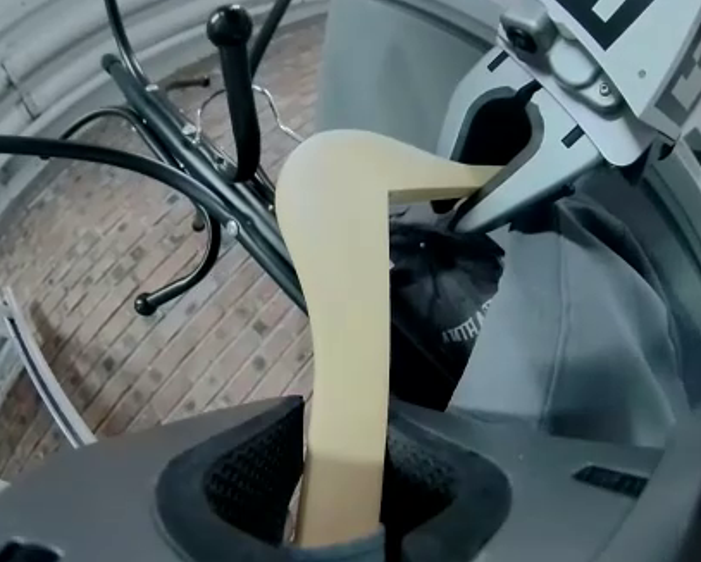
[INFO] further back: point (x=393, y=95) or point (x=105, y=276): Point (x=105, y=276).
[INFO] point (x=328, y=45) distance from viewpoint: 29.5 cm.
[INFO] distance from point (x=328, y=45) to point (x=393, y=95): 12.4 cm.
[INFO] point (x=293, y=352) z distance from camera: 61.3 cm.
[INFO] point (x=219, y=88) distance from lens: 85.6 cm.
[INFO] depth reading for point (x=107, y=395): 46.5 cm.
